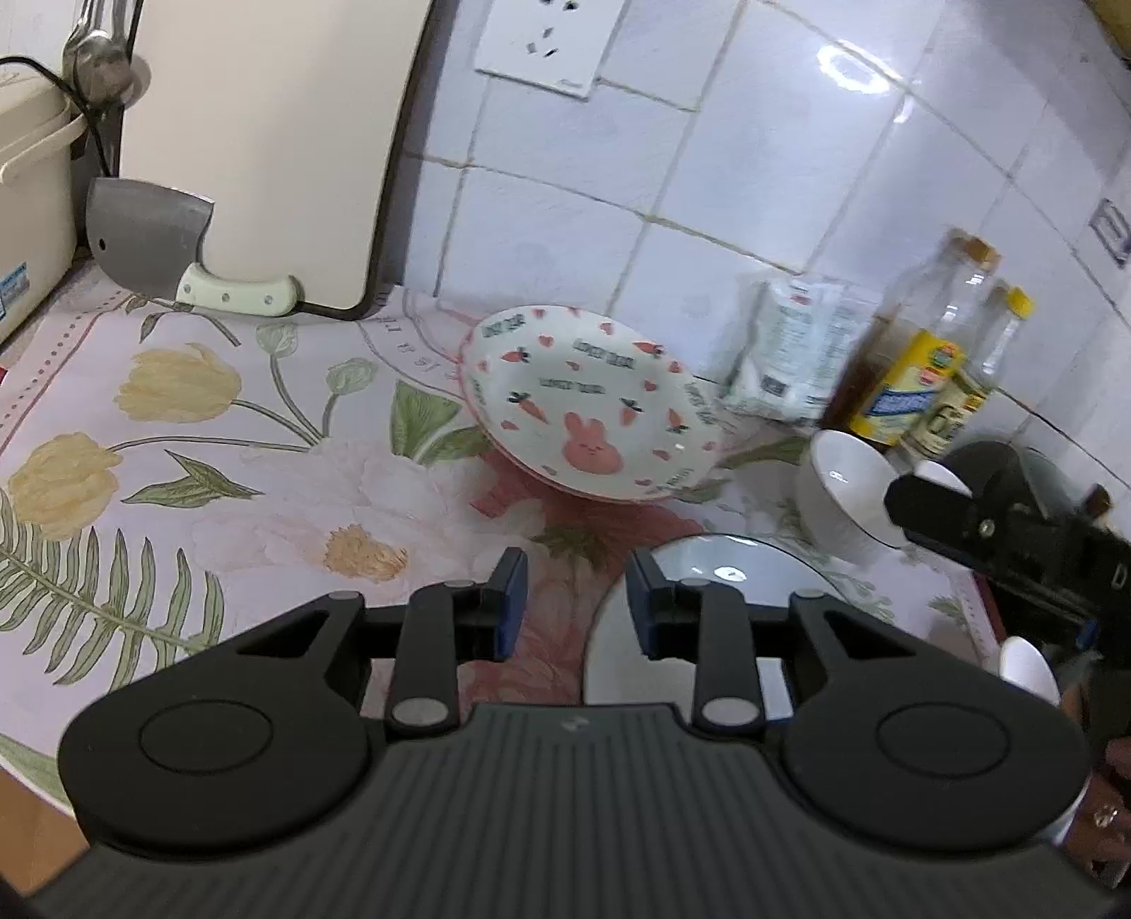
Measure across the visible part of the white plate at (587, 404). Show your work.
Real size ≈ 19.6 cm
Edge pixels: (467, 337), (707, 472)
Size in the image = √((707 - 467)² + (472 - 337)²) = 275 px
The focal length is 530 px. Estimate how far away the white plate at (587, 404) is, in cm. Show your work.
Depth = focal length × real size / size in the image = 530 × 19.6 / 275 = 37.8 cm
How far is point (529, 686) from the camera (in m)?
0.249
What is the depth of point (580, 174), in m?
0.375
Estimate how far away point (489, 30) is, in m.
0.285
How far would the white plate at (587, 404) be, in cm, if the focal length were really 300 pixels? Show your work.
Depth = focal length × real size / size in the image = 300 × 19.6 / 275 = 21.4 cm
